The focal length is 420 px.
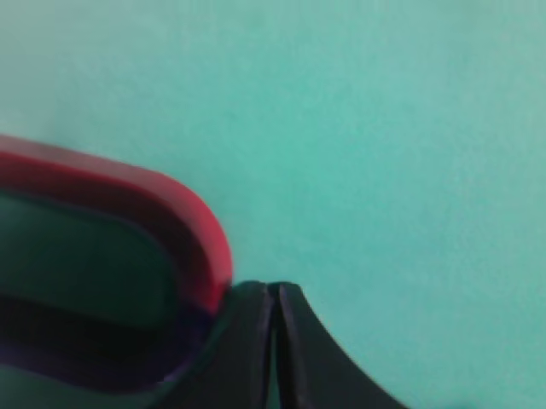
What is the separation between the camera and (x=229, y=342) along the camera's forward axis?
8.3 cm

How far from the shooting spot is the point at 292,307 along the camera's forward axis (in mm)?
98

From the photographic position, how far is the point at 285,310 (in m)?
0.096

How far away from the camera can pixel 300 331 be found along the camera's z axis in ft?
0.286

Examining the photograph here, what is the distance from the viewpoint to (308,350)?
0.080 meters

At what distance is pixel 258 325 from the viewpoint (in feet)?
0.294

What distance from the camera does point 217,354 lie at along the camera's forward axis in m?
0.078
